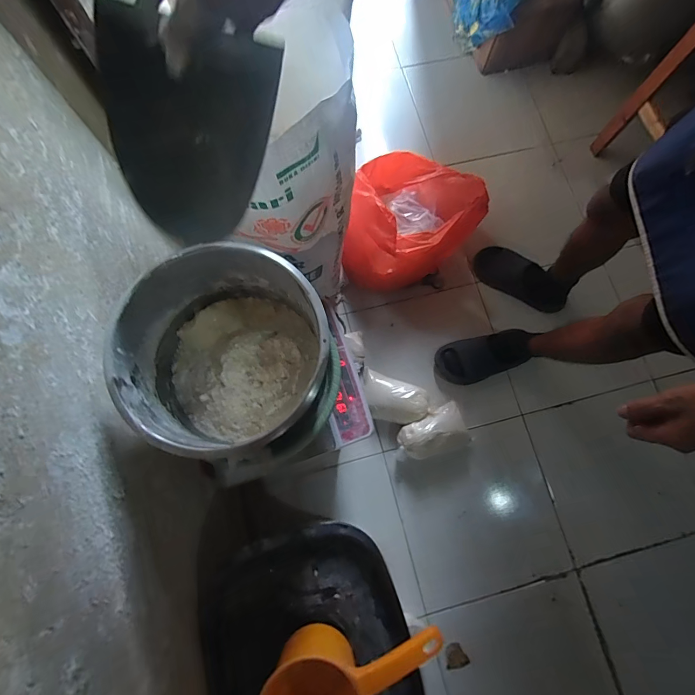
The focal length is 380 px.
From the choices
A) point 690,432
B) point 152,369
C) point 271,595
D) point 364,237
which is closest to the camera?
point 690,432

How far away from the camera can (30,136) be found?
0.49 metres

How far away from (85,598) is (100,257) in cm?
45.3

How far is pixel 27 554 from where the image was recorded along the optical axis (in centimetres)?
33.2

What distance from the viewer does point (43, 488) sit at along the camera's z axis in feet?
1.20

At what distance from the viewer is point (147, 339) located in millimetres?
545

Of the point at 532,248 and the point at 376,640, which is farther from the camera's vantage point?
the point at 532,248

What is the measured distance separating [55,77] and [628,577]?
2.24 metres

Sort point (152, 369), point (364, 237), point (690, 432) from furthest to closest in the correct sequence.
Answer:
point (364, 237)
point (152, 369)
point (690, 432)

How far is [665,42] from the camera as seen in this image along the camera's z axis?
4.080 ft

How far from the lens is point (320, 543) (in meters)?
0.63

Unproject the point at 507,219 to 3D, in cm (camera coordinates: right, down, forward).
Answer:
(52.0, -41.8, 124.1)

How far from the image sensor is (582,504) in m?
1.04

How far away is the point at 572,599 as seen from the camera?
1.03m

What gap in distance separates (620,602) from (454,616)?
955mm

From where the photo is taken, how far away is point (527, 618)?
100.5cm

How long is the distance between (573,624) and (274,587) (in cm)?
88.0

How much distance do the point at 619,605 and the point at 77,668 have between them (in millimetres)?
1774

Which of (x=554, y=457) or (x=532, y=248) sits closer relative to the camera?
(x=554, y=457)

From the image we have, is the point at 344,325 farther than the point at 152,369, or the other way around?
the point at 344,325

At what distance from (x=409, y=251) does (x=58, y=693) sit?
933 millimetres

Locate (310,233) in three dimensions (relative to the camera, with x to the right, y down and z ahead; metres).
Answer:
(-0.069, -0.213, 0.710)

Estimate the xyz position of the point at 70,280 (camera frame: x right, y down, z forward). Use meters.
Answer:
(-0.356, -0.086, 0.490)
